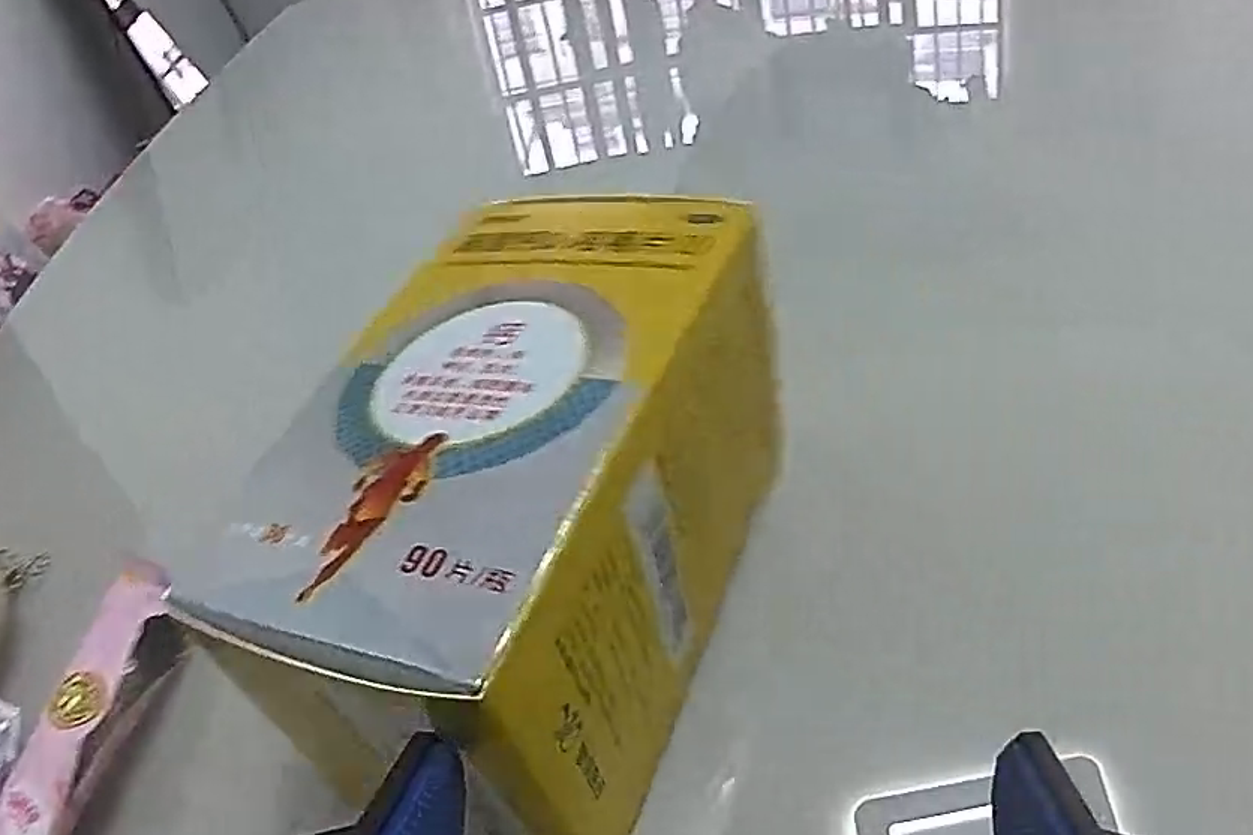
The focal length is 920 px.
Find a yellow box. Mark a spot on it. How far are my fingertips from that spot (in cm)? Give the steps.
Where the fingertips would meet: at (736, 791), depth: about 12.9 cm
Yellow box: at (571, 537), depth: about 11.2 cm
Forward = object depth - fingertip depth = 11.2 - 12.9 = -1.7 cm
Right of the fingertips: about -2.0 cm
Down from the fingertips: about -3.7 cm
Straight-line distance = sqrt(forward^2 + right^2 + down^2) = sqrt((-1.7)^2 + (-2.0)^2 + (-3.7)^2) = 4.5 cm
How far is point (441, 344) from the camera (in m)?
0.14
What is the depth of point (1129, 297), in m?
0.23
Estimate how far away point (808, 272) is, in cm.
25.5
